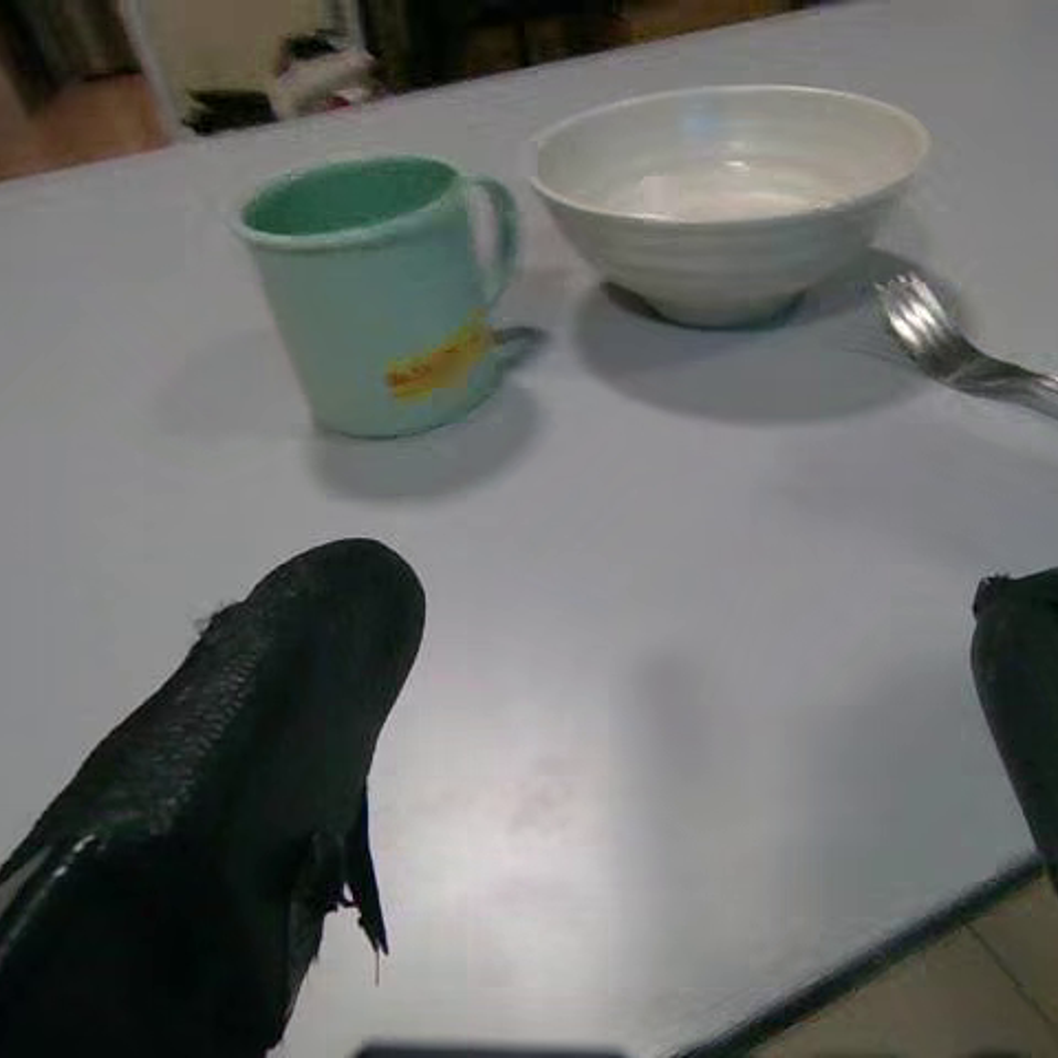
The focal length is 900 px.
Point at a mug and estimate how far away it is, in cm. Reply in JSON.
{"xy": [378, 298], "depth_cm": 28.9}
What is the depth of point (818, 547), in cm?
26.8
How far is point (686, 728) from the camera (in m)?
0.23
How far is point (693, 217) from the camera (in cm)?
39.7
